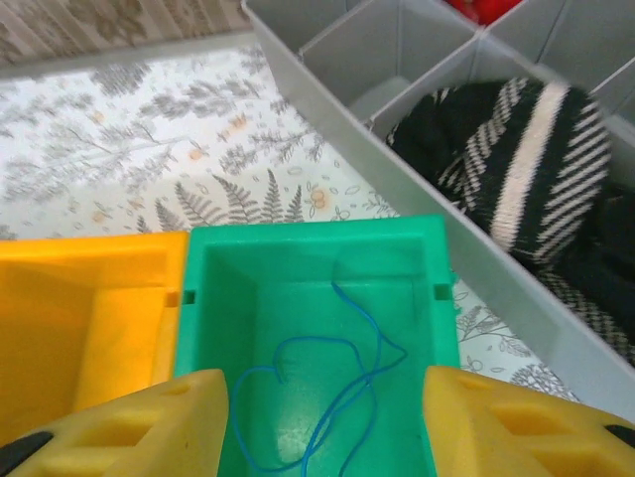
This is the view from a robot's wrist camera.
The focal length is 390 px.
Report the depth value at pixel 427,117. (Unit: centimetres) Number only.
20
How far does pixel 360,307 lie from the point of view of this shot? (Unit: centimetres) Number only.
24
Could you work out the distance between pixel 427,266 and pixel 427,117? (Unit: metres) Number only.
0.08
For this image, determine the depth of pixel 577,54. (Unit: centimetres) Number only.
24
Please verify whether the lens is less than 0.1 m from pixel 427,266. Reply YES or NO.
NO
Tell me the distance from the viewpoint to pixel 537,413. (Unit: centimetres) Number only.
7
